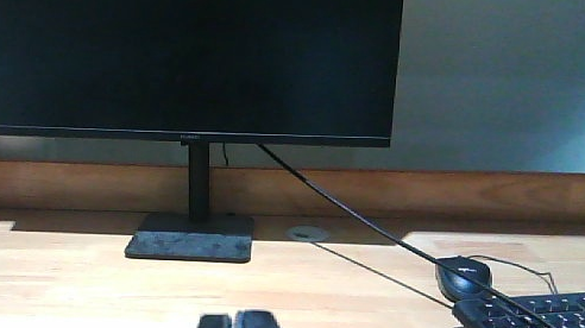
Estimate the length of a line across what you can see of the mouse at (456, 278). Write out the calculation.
Actual size ~ 6.1 cm
Endpoints: (438, 281), (489, 273)
Size in the image = sqrt((489 - 438)**2 + (281 - 273)**2) = 52 px
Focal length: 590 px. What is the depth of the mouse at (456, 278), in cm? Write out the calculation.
Depth = focal length * actual size / size in the image = 590 * 6.1 / 52 = 69.2 cm
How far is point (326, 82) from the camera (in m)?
0.787
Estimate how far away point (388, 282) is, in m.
0.759
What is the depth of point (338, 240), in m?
0.893
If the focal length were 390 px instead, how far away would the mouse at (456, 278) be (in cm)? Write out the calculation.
Depth = focal length * actual size / size in the image = 390 * 6.1 / 52 = 45.8 cm
